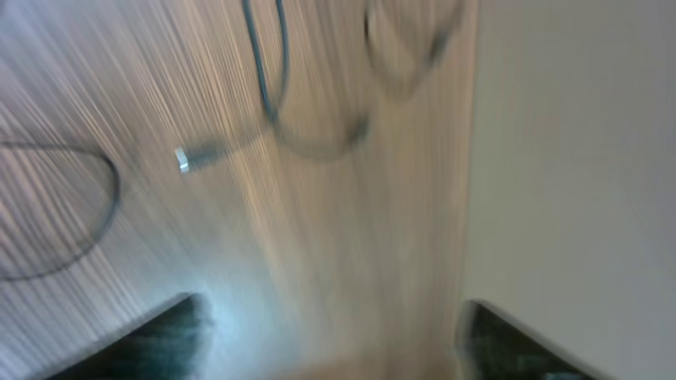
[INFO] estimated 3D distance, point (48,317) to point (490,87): 22 inches
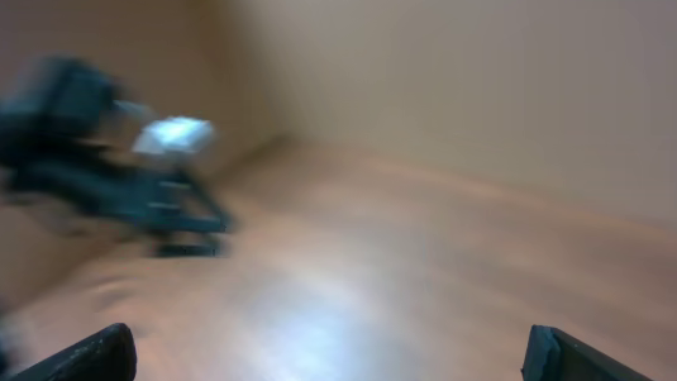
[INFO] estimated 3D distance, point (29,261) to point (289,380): 26 inches
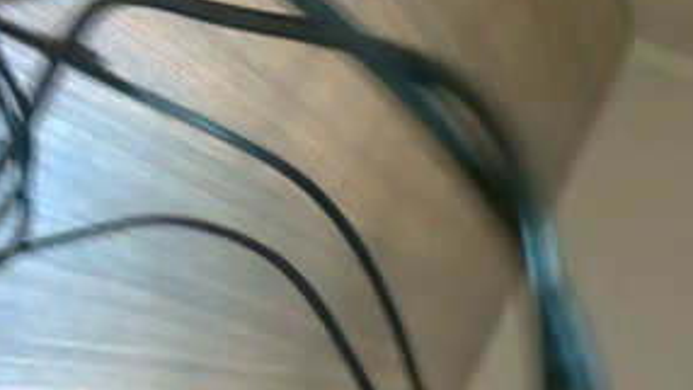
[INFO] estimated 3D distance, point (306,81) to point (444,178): 9 inches
